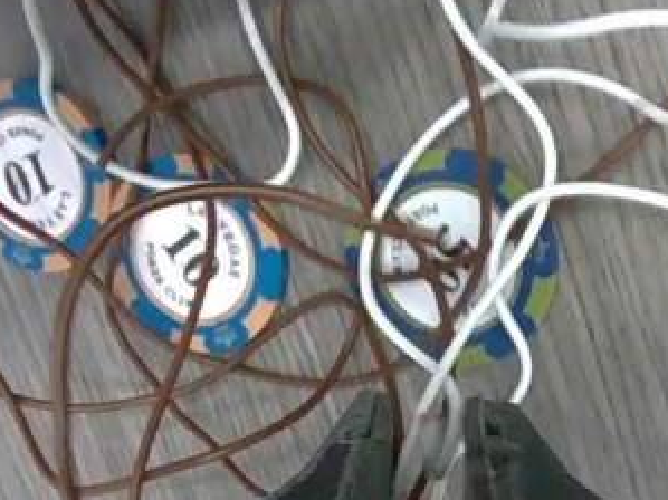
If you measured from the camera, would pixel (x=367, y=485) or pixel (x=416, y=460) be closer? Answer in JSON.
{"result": "pixel (x=367, y=485)"}
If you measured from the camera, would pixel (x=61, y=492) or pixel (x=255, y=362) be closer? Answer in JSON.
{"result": "pixel (x=255, y=362)"}
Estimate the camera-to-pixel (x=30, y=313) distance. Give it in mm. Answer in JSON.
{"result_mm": 220}
